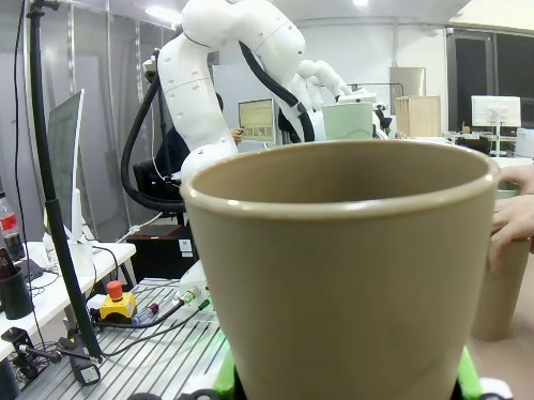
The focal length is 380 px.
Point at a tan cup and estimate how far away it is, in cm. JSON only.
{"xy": [336, 245], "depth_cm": 6.0}
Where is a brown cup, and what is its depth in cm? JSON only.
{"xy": [500, 291], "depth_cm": 47.7}
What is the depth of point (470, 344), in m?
0.507
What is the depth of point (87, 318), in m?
0.539
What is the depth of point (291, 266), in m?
0.063
